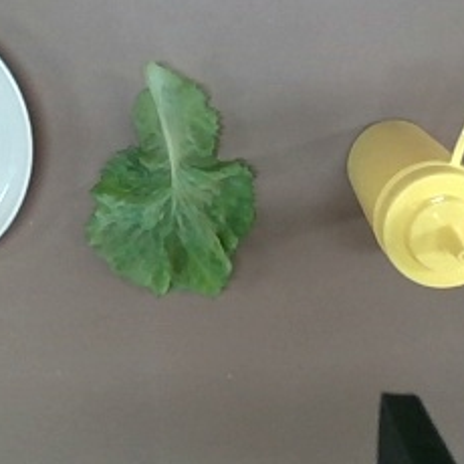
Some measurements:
<question>Could you work out the distance between the yellow squeeze bottle at [434, 216] and the leaf at [174, 210]?</question>
<answer>21.5 cm.</answer>
<question>Could you tell me the width of the leaf at [174, 210]?</question>
<answer>11.2 cm.</answer>
<question>How far from the camera would you say the yellow squeeze bottle at [434, 216] is?</question>
<answer>38.7 cm.</answer>
<question>Camera-to-leaf at [174, 210] range?</question>
<answer>55.4 cm.</answer>
